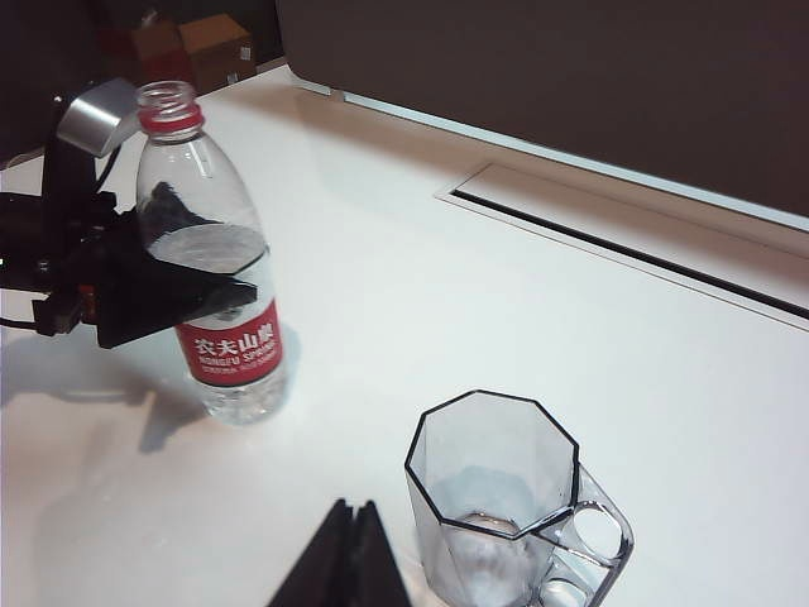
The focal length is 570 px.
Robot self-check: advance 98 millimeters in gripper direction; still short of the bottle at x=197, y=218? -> Yes
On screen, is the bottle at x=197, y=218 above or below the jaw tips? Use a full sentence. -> The bottle at x=197, y=218 appears above the jaw tips in the shot.
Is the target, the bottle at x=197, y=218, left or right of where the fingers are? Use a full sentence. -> Relative to the gripper, the bottle at x=197, y=218 is on the left.
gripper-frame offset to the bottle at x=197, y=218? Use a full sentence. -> The gripper should go 113 millimeters to the left, 44 millimeters down and 228 millimeters forward.
